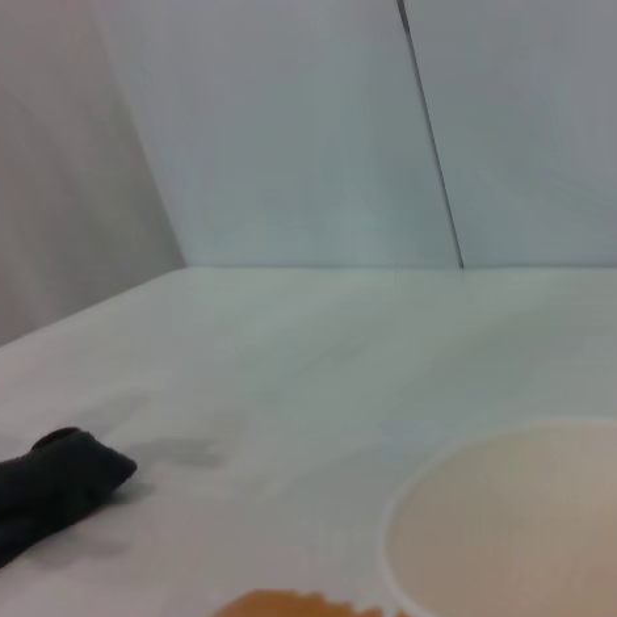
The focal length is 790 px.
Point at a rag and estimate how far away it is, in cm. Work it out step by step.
Pixel: (32, 494)
Opposite edges: (12, 459), (56, 532)
Size in the image = √((56 − 12)² + (532 − 459)²) = 85 px
Actual size ≈ 4.1 cm
Depth = focal length × actual size ÷ size in the image = 790 × 4.1 ÷ 85 = 38.1 cm
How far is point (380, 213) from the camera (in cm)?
64.1
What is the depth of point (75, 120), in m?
1.220
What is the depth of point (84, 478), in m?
0.376
